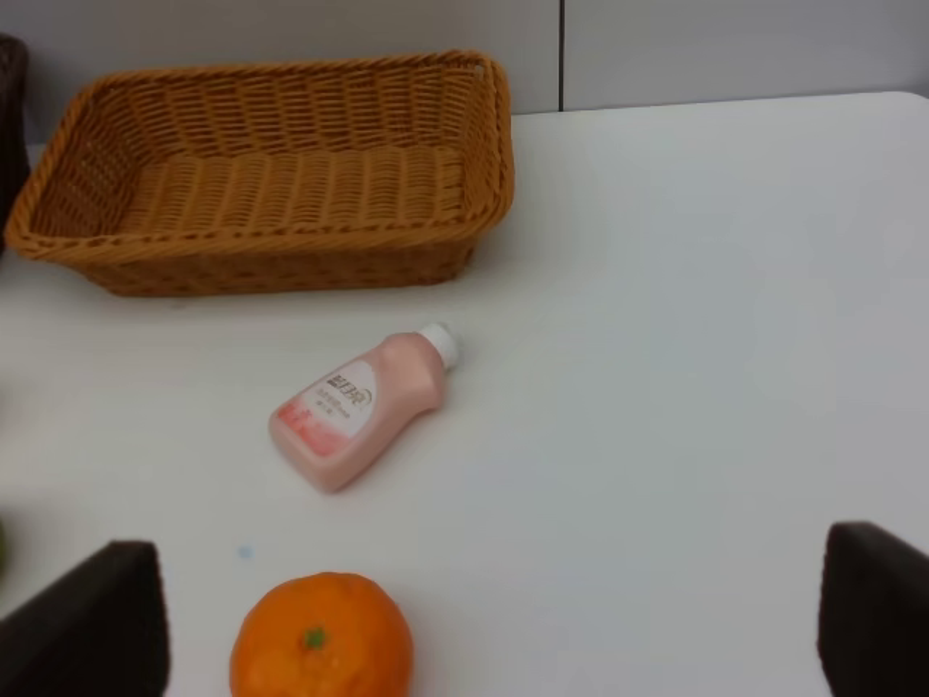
**Question:** Which measures more along its longest side: the small pink white-capped bottle or the light orange-brown basket at x=340, y=173? Tell me briefly.
**Answer:** I'd go with the light orange-brown basket.

